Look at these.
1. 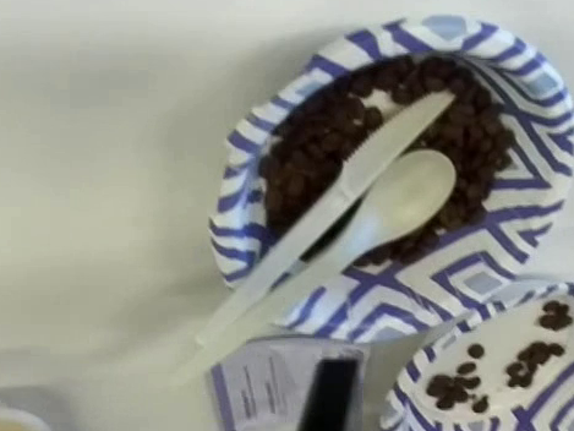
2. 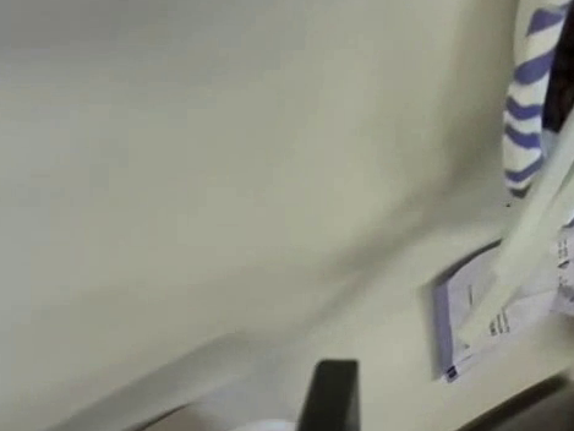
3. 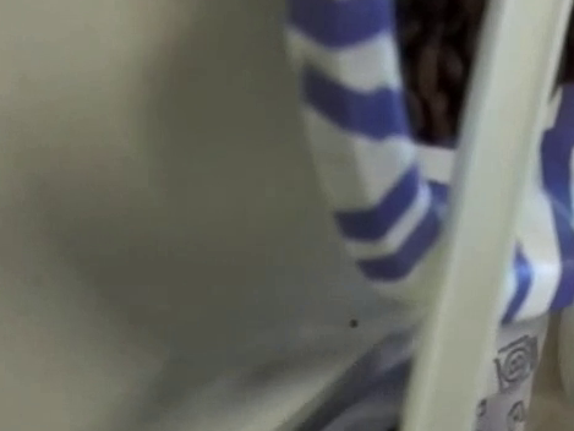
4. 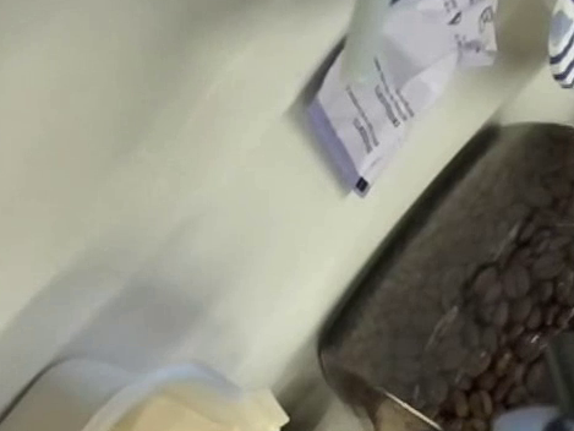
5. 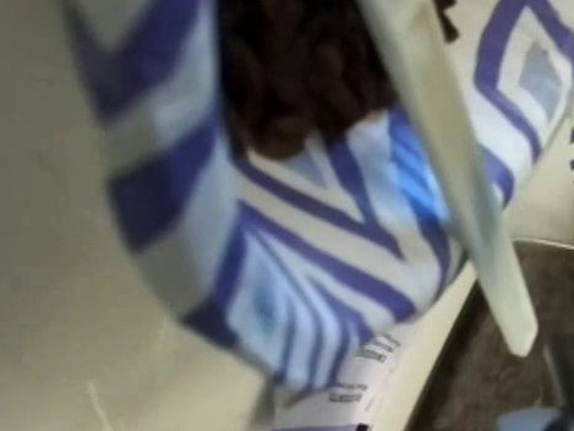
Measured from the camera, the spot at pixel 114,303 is 6 in away.
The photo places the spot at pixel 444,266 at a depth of 6 in.
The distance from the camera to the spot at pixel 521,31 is 6 in.
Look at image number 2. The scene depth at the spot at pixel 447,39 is 10 in.
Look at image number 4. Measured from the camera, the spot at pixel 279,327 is 13 in away.
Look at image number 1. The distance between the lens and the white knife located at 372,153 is 14 in.
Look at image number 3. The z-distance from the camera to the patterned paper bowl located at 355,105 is 3 in.
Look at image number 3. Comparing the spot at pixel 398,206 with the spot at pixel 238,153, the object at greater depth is the spot at pixel 238,153.
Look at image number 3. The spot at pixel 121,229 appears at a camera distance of 5 in.
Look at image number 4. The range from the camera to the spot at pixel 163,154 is 9 in.
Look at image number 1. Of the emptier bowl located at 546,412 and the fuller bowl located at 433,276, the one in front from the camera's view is the fuller bowl.
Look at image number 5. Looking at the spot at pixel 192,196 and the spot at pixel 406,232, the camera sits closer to the spot at pixel 192,196.
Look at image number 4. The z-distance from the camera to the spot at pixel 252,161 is 10 in.
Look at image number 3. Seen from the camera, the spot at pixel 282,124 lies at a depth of 5 in.
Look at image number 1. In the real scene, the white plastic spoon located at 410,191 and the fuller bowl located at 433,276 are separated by 2 in, point to point.
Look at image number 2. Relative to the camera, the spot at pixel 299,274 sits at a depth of 11 in.
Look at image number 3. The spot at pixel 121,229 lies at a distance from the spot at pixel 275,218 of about 1 in.
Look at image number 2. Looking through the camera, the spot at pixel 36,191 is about 8 in away.
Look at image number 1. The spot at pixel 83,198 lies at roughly 14 in from the camera.
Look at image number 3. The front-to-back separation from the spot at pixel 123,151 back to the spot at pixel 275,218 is 1 in.
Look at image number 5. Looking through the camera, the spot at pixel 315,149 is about 6 in away.
